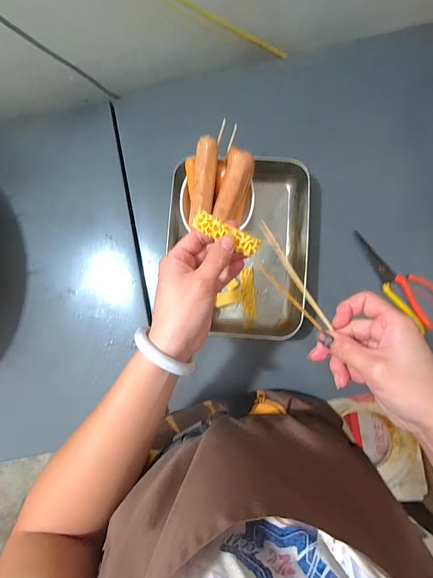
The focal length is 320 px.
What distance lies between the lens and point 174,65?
1.837 feet

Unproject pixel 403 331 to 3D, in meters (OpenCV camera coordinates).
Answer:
(0.157, 0.035, 0.263)

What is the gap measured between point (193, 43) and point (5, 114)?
400 mm

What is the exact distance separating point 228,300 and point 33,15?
0.505 metres

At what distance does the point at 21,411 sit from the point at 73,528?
1.153ft

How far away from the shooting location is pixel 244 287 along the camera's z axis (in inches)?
18.61

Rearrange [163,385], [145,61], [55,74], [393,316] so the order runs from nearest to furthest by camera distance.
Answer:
[393,316] → [163,385] → [145,61] → [55,74]

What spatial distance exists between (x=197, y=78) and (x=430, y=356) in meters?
0.585

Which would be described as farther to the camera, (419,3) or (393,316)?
(419,3)

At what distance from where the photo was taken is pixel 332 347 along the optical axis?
0.289m

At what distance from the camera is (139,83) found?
57.0 cm

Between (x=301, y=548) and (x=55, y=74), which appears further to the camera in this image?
(x=55, y=74)

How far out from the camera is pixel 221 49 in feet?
1.801

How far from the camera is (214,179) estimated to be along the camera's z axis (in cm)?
41.2

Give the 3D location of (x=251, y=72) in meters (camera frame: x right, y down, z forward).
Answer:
(0.065, -0.402, 0.574)

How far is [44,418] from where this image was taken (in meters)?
0.580

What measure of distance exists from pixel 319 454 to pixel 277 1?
27.04 inches

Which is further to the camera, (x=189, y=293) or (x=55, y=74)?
(x=55, y=74)

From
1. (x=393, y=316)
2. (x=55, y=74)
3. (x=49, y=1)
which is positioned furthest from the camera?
(x=55, y=74)

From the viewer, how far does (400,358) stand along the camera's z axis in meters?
0.256

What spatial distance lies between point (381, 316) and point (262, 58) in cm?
52.9

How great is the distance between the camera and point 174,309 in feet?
0.957

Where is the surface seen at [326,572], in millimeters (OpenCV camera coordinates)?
(66, 169, 193)
